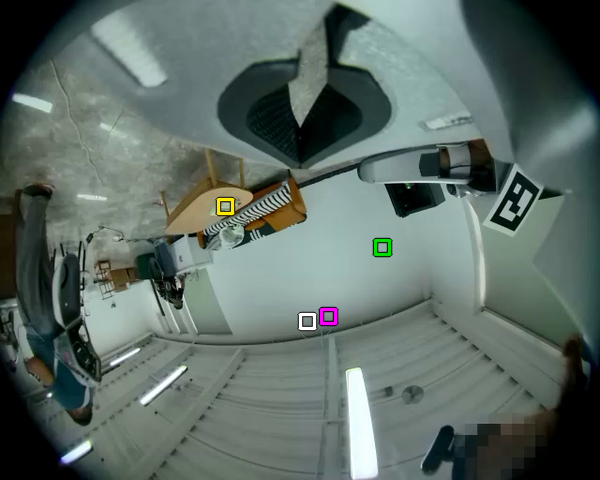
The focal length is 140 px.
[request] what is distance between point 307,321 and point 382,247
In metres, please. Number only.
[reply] 1.82
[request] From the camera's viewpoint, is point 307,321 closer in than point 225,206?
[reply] no
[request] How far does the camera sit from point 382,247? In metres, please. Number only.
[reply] 2.07
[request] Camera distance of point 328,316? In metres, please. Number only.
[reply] 2.26
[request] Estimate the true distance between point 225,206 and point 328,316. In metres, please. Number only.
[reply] 2.32
